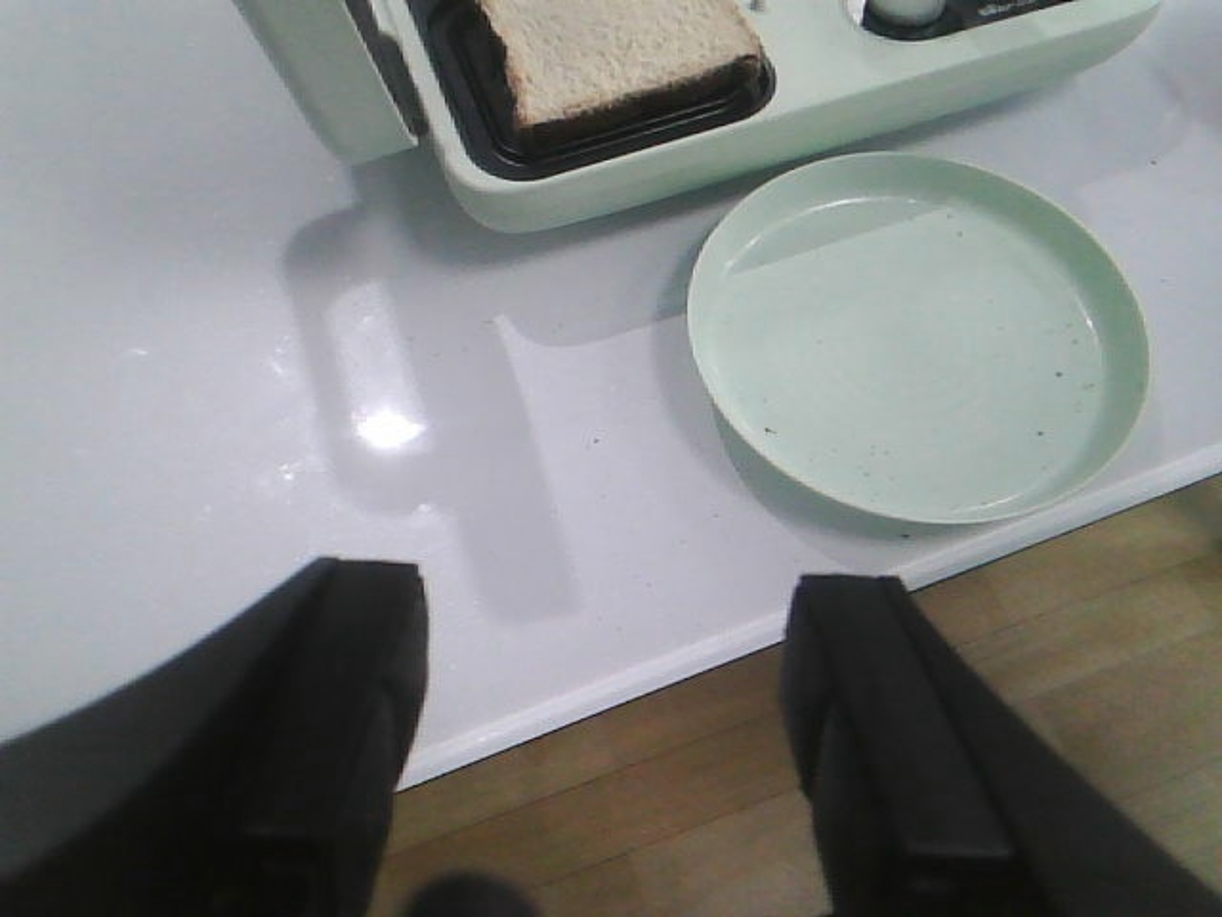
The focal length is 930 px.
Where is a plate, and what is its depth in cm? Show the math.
Position in the image: (913, 333)
Edges: (692, 282), (1144, 395)
Size in pixels = sqrt((1144 - 692)^2 + (395 - 282)^2) = 466 px
Physical size: about 18.5 cm
Depth = focal length * physical size / size in pixels = 930 * 18.5 / 466 = 36.9 cm
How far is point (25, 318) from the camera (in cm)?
42.8
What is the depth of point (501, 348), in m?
0.413
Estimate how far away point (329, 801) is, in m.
0.079
